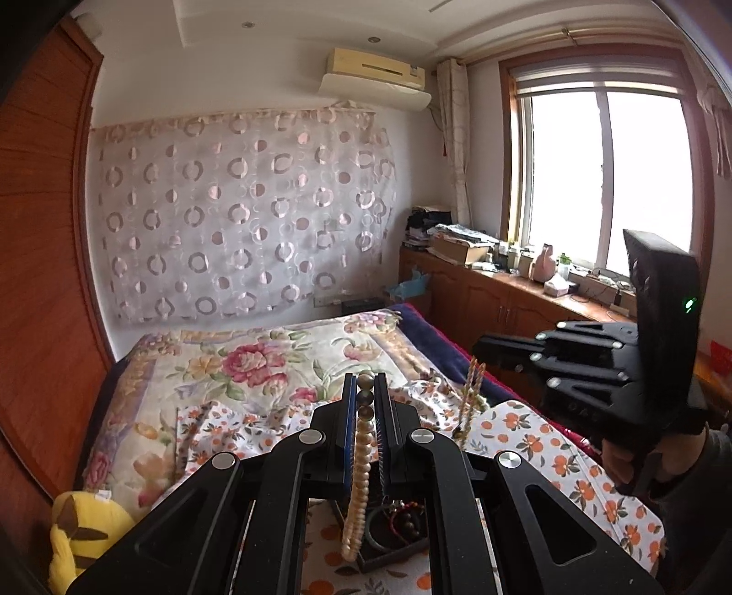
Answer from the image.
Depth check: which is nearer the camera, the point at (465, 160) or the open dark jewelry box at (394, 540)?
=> The open dark jewelry box at (394, 540).
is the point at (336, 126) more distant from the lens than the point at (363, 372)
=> Yes.
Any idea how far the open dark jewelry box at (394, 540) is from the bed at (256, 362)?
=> Roughly 0.96 metres.
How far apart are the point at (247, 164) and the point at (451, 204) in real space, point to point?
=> Roughly 1.59 metres.
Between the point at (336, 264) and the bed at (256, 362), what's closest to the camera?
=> The bed at (256, 362).
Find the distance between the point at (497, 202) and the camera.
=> Roughly 1.82 metres.
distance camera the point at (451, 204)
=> Roughly 2.10 metres.
